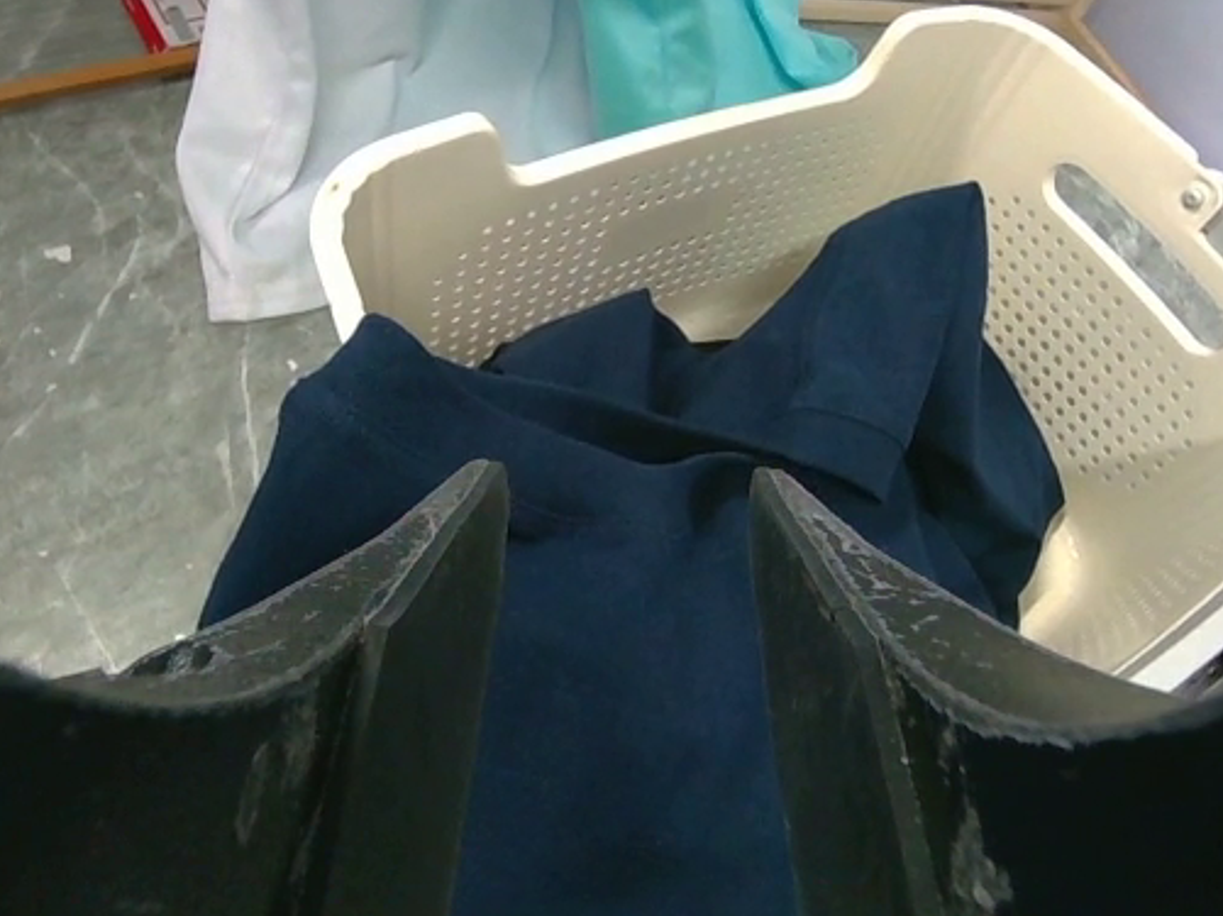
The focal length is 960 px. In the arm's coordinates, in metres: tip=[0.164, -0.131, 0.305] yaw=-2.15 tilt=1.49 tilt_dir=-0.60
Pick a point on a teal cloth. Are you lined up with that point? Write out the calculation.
Teal cloth: pixel (699, 28)
Spot straight below the gripper: (550, 660)
Gap right in the picture ≈ 0.074 m
Gap up in the picture ≈ 0.385 m
Picture right, in the arm's axes = (cos(yaw), sin(yaw)) = (cos(-2.15), sin(-2.15)) = (-0.547, -0.837)
Picture up, in the arm's axes = (-sin(yaw), cos(yaw)) = (0.837, -0.547)
Move = gap right × picture right + gap up × picture up = 0.074 × (-0.547, -0.837) + 0.385 × (0.837, -0.547) = (0.282, -0.273) m
Goal = tip + move = (0.164, -0.131) + (0.282, -0.273) = (0.446, -0.404) m
Distance to move = √(0.282² + (-0.273)²) = 0.392 m
Lined up (within 0.02 m)? 0.392 ≥ 0.02, so no
